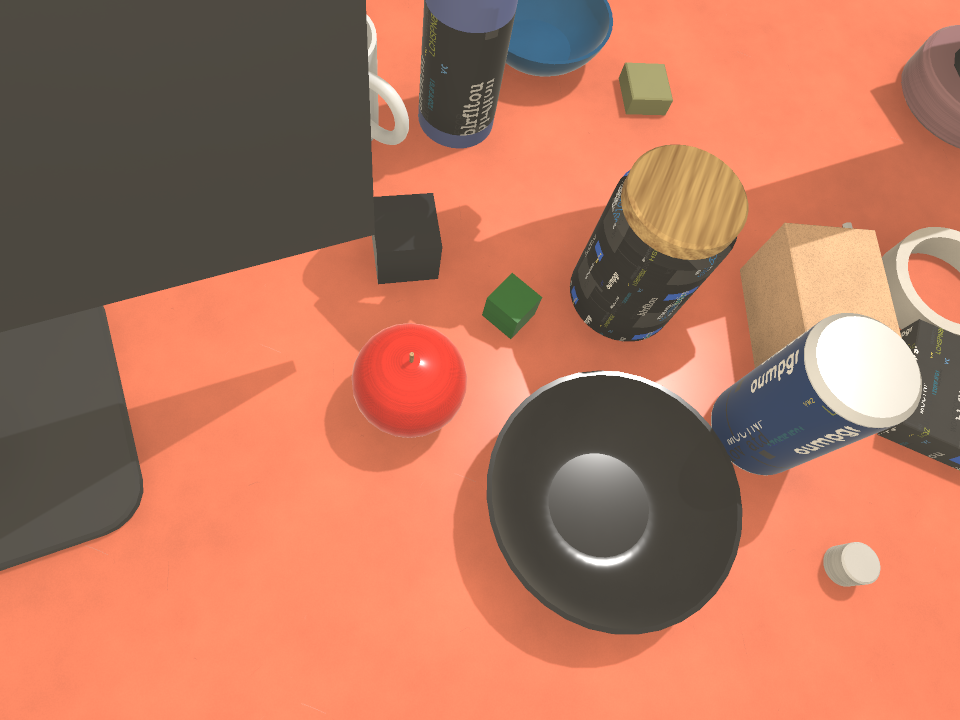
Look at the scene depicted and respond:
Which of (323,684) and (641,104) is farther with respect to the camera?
(641,104)

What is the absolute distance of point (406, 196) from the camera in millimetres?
453

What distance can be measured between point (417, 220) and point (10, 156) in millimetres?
249

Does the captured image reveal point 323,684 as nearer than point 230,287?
Yes

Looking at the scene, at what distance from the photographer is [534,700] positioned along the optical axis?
0.39 m

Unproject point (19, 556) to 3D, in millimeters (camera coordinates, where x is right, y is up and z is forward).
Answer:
(-256, -109, 372)

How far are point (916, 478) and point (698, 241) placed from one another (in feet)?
0.85

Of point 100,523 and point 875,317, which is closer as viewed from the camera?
point 100,523

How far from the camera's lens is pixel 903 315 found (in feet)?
1.66

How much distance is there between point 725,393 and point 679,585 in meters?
0.13

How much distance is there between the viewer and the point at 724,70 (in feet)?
1.96

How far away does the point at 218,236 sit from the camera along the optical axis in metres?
0.31

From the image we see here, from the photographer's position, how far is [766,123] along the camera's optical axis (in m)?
0.58

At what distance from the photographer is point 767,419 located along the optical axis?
396 mm

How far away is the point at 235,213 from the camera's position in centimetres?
30.1

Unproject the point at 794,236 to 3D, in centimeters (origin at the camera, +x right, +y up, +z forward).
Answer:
(21.2, 8.3, 45.3)

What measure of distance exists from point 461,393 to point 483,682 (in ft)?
0.55
